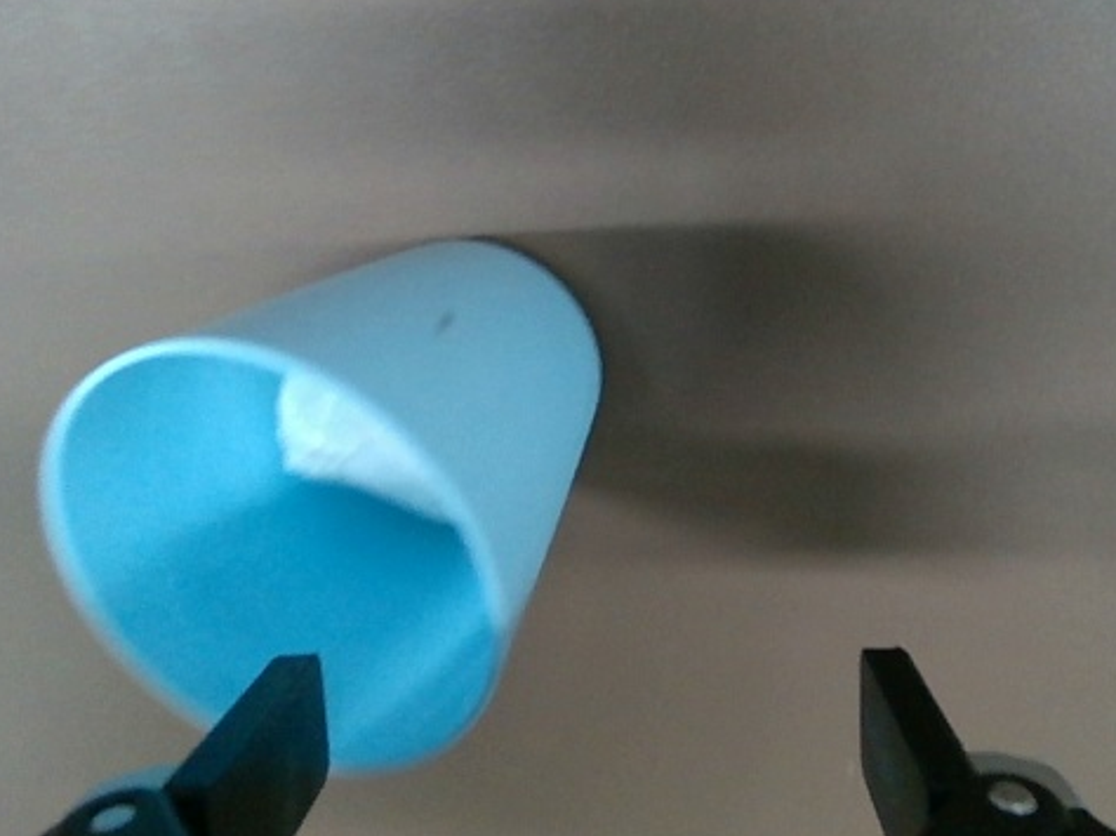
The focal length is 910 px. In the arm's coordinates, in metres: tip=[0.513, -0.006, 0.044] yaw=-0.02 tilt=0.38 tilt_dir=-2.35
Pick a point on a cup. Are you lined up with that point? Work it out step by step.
Cup: pixel (328, 474)
Where the gripper would land: (667, 503)
Offset right in the picture ~ -0.067 m
Offset up in the picture ~ 0.015 m
Picture right, in the arm's axes = (cos(yaw), sin(yaw)) = (cos(-0.02), sin(-0.02)) = (1.000, -0.020)
Picture up, in the arm's axes = (-sin(yaw), cos(yaw)) = (0.020, 1.000)
Move = offset right * picture right + offset up * picture up = -0.067 * (1.000, -0.020) + 0.015 * (0.020, 1.000) = (-0.067, 0.016) m
Target = tip + move = (0.513, -0.006) + (-0.067, 0.016) = (0.446, 0.010) m
Distance to move = sqrt((-0.067)**2 + 0.016**2) = 0.069 m
Lined up (within 0.02 m)? 0.069 >= 0.02, so no
